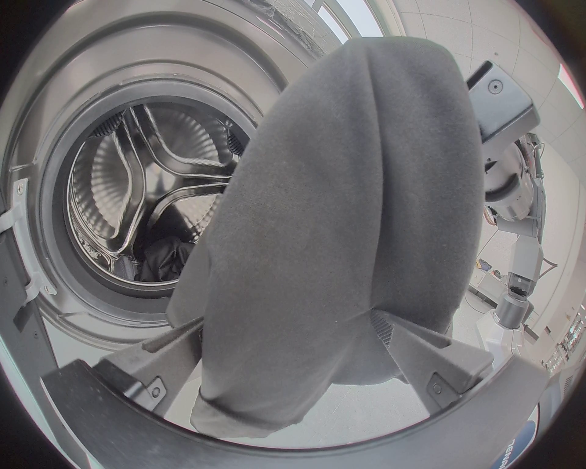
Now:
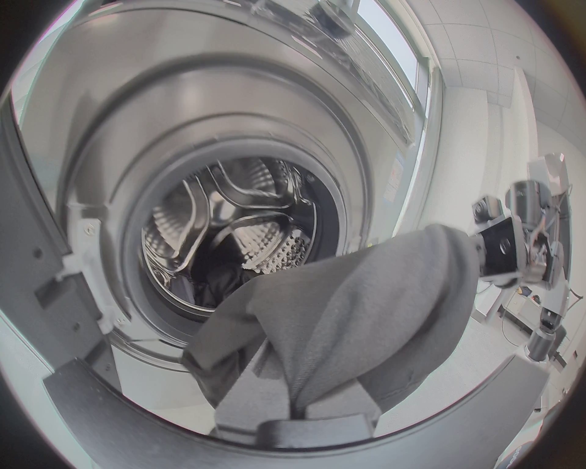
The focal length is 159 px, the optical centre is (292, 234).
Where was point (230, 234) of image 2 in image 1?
[170, 207]
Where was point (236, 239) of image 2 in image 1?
[181, 213]
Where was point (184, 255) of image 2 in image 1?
[125, 234]
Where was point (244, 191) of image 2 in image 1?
[183, 159]
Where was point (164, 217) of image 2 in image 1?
[103, 190]
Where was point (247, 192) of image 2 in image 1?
[187, 161]
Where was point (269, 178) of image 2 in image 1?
[213, 148]
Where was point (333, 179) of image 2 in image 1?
[252, 123]
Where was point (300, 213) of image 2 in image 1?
hidden
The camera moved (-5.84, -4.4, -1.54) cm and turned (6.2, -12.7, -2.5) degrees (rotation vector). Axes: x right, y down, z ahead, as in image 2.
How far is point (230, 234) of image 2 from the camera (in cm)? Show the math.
Match in image 1: (170, 207)
Lens distortion: too large to triangulate
Depth: about 45.6 cm
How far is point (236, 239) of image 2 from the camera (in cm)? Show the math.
Match in image 1: (181, 213)
Lens distortion: too large to triangulate
Depth: about 47.6 cm
